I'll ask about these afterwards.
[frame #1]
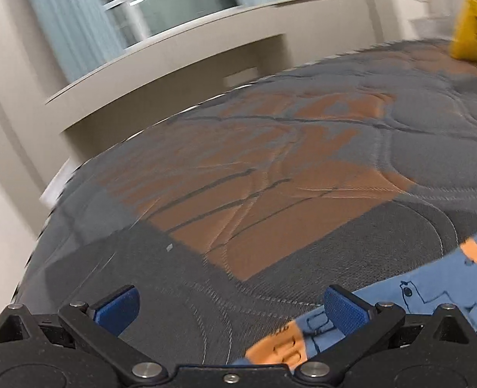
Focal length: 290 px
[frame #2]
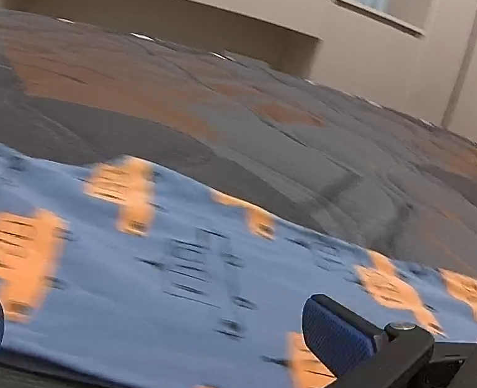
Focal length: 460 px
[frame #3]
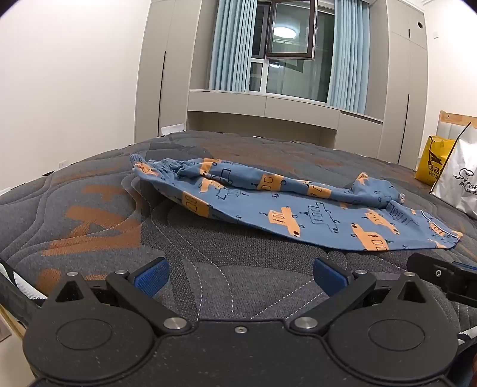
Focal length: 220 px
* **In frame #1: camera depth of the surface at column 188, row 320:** 25.7 cm
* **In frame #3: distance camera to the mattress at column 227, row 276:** 20.0 cm
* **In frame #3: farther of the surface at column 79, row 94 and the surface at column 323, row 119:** the surface at column 323, row 119
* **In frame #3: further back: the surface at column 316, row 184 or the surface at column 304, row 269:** the surface at column 316, row 184
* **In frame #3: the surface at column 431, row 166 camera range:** 77.0 cm
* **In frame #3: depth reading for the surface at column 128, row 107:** 173.2 cm
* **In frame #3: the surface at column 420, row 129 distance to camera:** 166.1 cm
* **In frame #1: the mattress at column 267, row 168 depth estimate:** 46.3 cm
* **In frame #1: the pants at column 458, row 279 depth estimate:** 18.2 cm
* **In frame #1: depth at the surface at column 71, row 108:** 129.2 cm
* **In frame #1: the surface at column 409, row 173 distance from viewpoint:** 33.2 cm
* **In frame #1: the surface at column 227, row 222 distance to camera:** 37.2 cm
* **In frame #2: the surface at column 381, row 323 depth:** 27.2 cm
